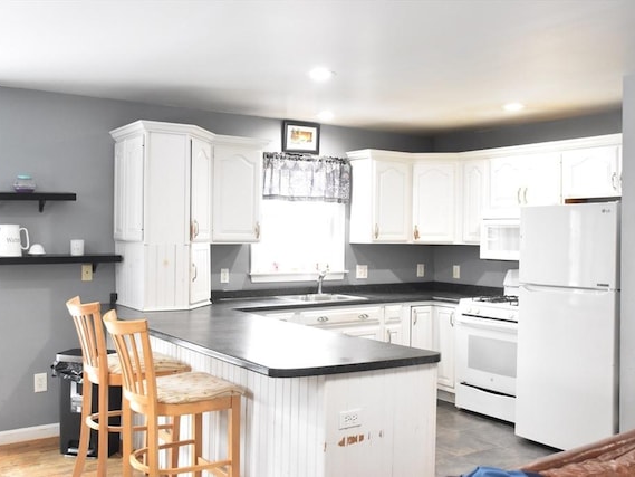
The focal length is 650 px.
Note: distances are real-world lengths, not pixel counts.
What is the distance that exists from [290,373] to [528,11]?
1.82m

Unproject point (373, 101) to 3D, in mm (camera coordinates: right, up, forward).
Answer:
(406, 998, 4724)

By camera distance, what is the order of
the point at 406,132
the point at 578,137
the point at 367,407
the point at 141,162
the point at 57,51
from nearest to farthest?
the point at 367,407, the point at 57,51, the point at 141,162, the point at 578,137, the point at 406,132

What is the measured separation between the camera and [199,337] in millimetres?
3245

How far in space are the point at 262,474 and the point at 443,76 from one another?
252 centimetres

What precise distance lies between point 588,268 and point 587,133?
1.60 m

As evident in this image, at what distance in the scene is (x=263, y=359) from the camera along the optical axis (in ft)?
8.69

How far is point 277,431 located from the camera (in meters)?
2.76

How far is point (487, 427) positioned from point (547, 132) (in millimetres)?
2515

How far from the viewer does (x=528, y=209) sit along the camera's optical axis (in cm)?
448

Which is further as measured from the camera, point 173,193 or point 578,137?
point 578,137

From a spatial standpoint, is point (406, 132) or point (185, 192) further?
point (406, 132)

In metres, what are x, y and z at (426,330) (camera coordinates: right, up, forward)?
(0.95, -0.80, 5.65)

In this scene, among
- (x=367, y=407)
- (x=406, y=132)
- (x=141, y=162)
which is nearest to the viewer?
(x=367, y=407)

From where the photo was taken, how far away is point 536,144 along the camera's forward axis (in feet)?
16.8

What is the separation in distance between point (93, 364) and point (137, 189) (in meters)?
1.41

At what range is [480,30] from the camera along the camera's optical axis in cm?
306

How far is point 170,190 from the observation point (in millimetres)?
4391

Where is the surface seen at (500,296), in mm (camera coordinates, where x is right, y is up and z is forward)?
(1587, -503, 5625)

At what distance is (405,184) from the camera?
19.4ft

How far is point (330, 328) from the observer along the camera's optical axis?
514 cm

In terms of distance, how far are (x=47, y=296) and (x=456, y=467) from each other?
296 cm

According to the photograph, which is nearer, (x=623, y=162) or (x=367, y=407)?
(x=367, y=407)
